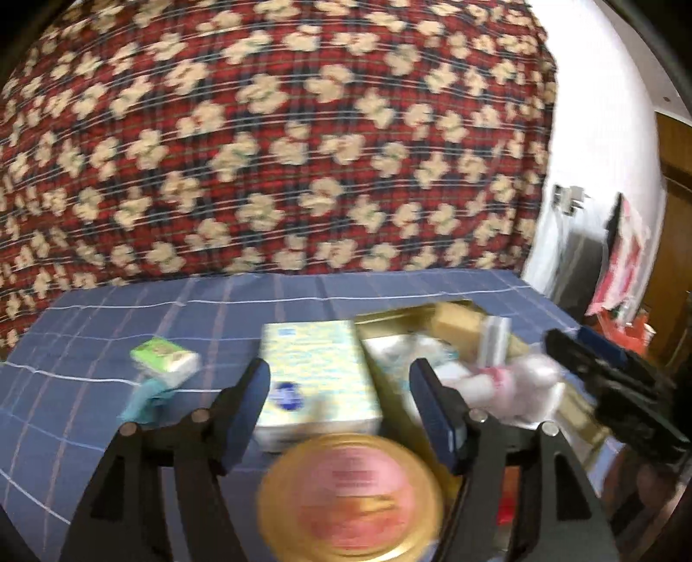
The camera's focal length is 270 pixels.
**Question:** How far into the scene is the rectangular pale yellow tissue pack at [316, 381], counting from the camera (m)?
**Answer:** 0.209 meters or so.

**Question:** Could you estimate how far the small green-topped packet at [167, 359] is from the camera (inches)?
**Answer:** It's about 9.2 inches away.

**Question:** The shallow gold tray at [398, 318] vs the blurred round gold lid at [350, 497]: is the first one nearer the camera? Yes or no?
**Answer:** no

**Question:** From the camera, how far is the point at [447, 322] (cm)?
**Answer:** Roughly 28.9 centimeters.

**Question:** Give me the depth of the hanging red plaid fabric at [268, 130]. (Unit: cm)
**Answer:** 35.1 centimeters, roughly.

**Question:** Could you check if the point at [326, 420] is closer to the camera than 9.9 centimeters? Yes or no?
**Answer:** no

